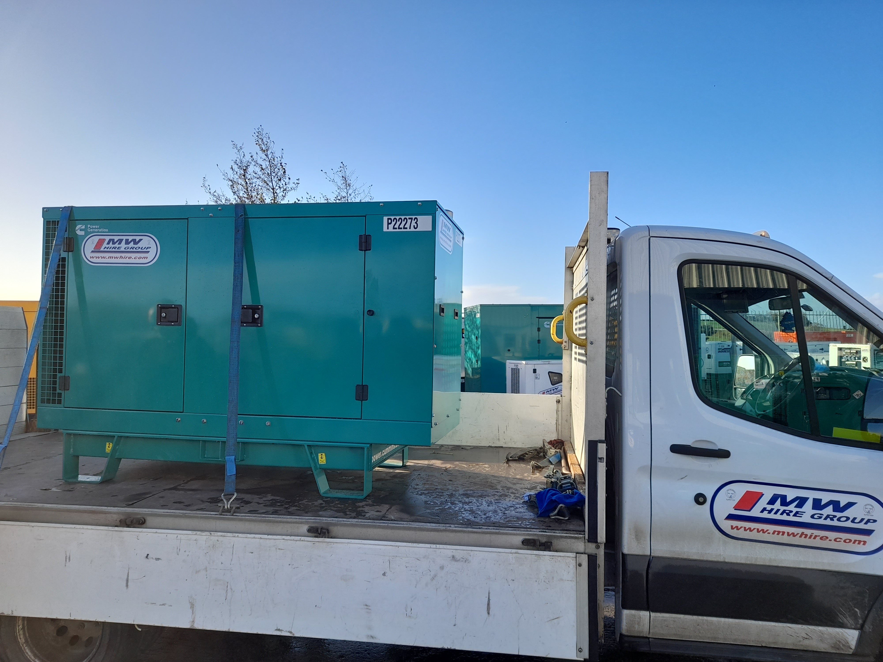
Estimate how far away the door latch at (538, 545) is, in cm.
256.6
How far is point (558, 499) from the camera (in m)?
2.845
